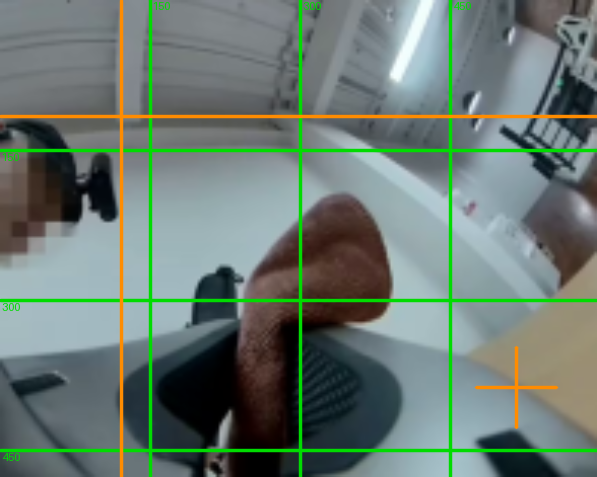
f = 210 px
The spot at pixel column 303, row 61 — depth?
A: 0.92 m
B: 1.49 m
B: 1.49 m
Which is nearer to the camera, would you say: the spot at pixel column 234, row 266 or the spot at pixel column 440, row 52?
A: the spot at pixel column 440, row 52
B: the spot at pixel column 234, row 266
B: the spot at pixel column 234, row 266
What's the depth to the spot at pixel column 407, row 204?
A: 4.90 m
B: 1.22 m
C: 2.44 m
B: 1.22 m
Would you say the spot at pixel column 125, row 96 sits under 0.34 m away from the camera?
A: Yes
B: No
B: No
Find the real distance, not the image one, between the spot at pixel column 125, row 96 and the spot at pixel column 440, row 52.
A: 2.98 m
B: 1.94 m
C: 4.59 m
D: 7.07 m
C: 4.59 m
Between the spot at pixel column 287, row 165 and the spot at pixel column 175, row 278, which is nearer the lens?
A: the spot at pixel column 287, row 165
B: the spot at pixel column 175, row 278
B: the spot at pixel column 175, row 278
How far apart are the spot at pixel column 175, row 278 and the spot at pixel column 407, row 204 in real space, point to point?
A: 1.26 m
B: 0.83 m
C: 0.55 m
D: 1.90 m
A: 1.26 m
